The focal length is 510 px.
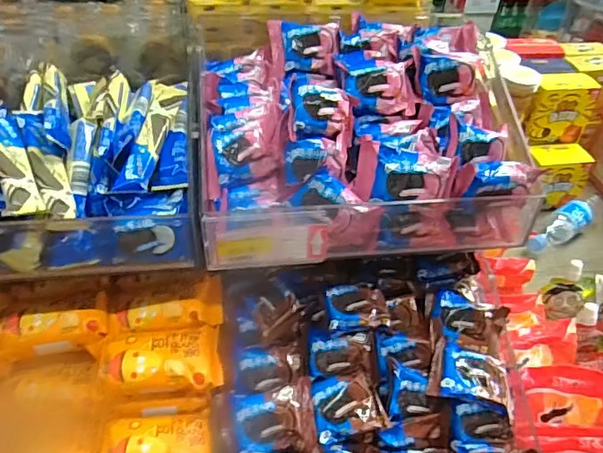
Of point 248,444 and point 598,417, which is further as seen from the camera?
point 598,417

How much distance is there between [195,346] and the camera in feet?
1.490

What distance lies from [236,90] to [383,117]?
0.510 ft

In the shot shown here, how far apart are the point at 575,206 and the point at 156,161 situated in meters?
0.888

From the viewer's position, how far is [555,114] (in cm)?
101.5

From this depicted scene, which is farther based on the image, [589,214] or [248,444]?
[589,214]

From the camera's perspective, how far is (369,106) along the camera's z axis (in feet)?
1.598

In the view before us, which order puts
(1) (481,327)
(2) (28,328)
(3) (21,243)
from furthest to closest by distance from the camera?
(1) (481,327) → (2) (28,328) → (3) (21,243)

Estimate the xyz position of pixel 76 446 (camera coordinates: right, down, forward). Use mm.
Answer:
(-189, 185, 428)

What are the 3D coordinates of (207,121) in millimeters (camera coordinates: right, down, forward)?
(-89, -99, 480)

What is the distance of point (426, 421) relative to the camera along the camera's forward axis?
0.480 m

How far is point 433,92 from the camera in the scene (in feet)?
1.621

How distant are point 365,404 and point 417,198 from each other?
0.628 feet

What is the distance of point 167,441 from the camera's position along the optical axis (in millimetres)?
434

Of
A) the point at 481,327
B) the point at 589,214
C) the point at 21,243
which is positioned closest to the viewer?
the point at 21,243

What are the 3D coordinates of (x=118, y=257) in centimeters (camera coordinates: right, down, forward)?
(-15.5, 2.7, 43.3)

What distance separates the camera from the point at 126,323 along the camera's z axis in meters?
0.481

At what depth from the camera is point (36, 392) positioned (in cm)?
45.6

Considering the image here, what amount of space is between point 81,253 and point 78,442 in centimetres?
16.0

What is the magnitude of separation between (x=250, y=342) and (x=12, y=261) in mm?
214

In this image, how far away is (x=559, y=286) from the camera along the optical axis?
0.741 meters

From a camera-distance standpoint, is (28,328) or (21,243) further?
(28,328)

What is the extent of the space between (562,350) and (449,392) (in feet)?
0.835
